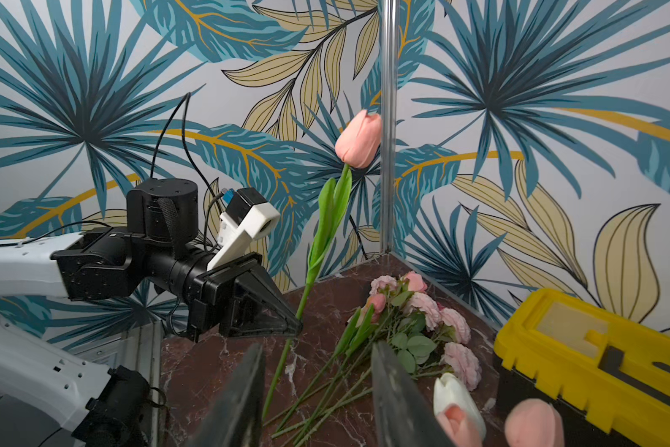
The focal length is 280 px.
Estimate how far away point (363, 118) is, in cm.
22.7
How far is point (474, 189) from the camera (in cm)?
69.2
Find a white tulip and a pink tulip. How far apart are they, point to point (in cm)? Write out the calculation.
White tulip: at (451, 392), depth ≈ 22.8 cm
Pink tulip: at (359, 142), depth ≈ 22.8 cm
Difference in the image plane ≈ 20.1 cm
Depth difference = 22.8 - 22.8 = 0.0 cm
Total distance = √(difference in the image plane² + depth difference²) = √(20.1² + 0.0²) = 20.1 cm
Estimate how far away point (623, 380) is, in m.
0.360
